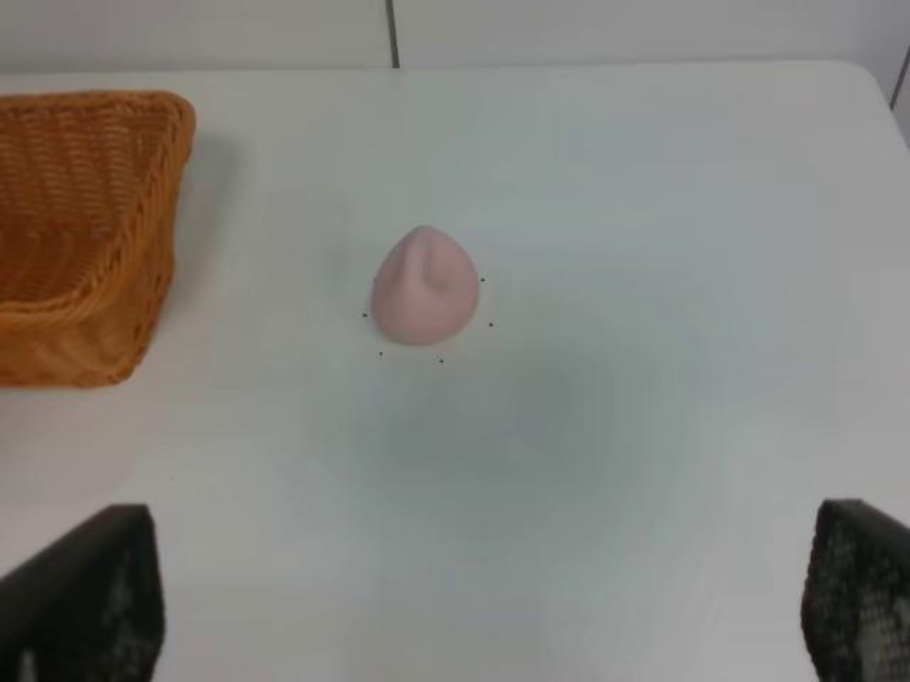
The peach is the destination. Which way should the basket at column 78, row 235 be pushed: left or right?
right
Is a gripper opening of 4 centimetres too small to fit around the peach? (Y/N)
Y
